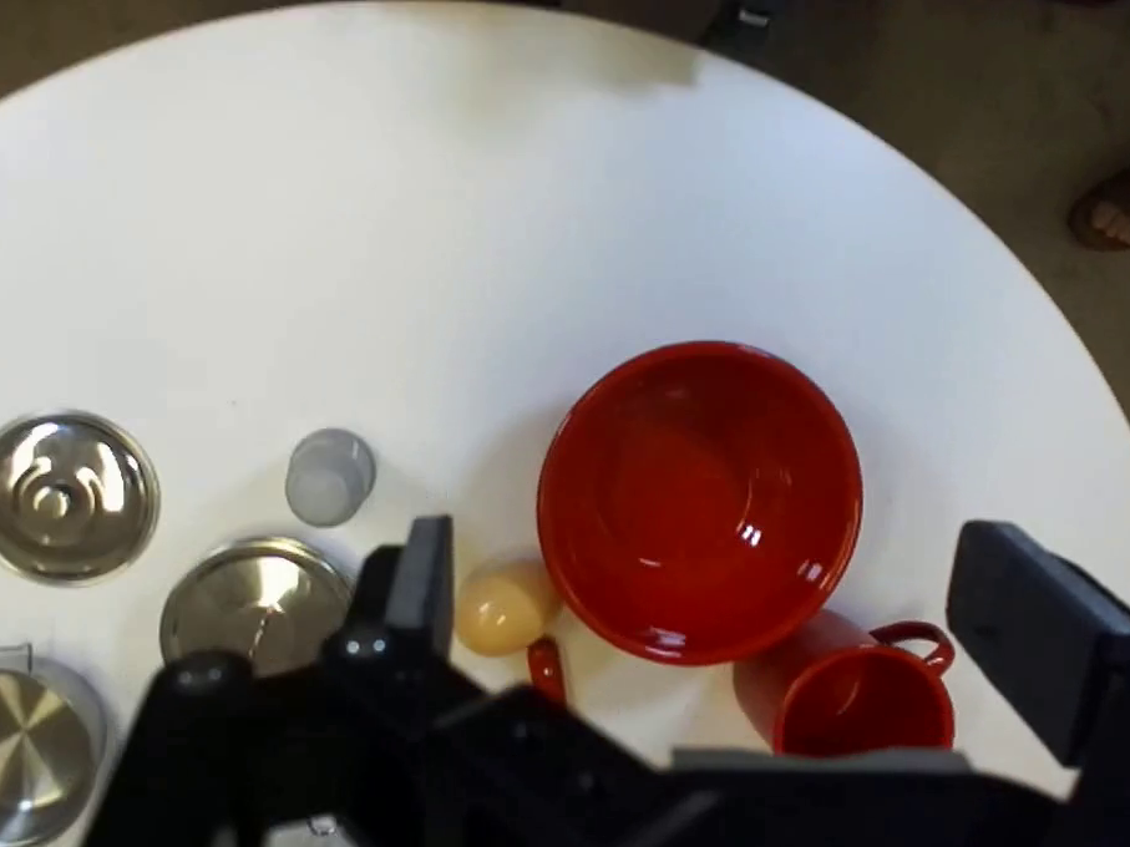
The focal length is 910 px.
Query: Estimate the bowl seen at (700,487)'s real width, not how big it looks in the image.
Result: 16.1 cm
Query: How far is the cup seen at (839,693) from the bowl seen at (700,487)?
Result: 14.3 cm
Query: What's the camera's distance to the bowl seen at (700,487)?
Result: 50.8 cm
